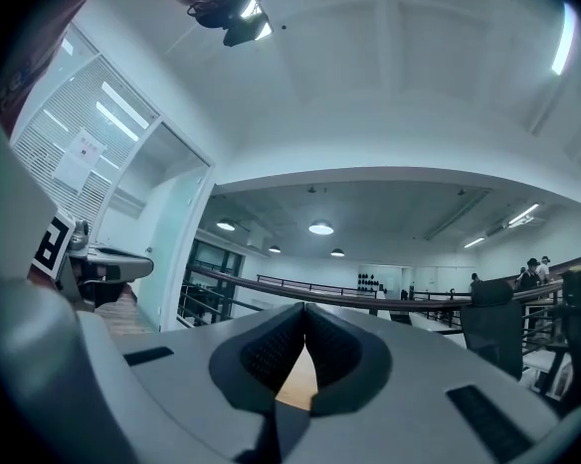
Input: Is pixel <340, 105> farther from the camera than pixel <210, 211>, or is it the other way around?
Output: Pixel <210, 211>.
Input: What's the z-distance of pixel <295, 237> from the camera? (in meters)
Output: 7.2m.
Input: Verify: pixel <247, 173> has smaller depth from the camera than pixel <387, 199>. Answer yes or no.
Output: Yes.
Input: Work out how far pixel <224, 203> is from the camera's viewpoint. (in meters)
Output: 5.4m.
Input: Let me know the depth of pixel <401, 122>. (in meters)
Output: 1.4m.
